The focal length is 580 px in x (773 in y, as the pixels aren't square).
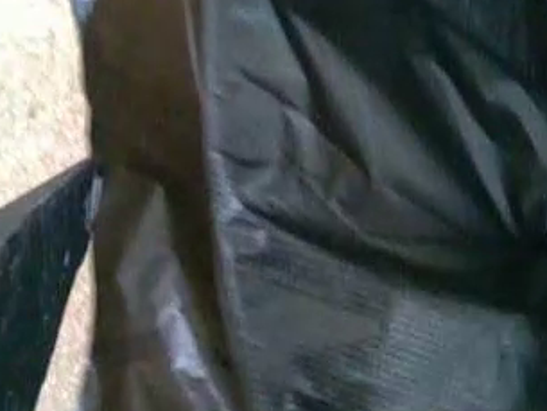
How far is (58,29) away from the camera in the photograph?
395mm

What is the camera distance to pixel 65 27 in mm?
396

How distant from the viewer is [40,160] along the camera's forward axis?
1.226 ft

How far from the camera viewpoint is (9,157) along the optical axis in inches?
14.65
